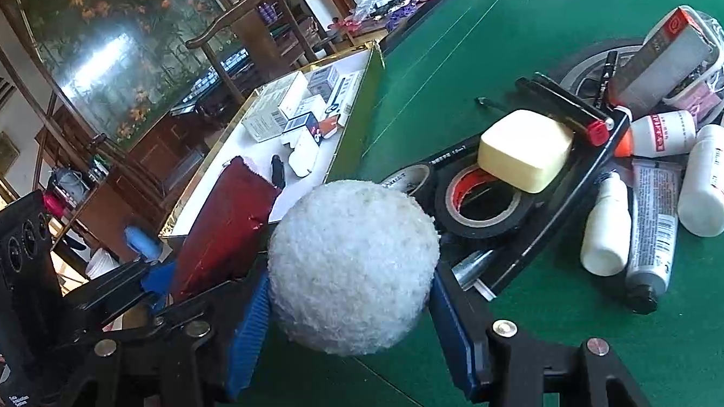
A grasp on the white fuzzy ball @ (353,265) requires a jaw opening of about 5.4 cm.
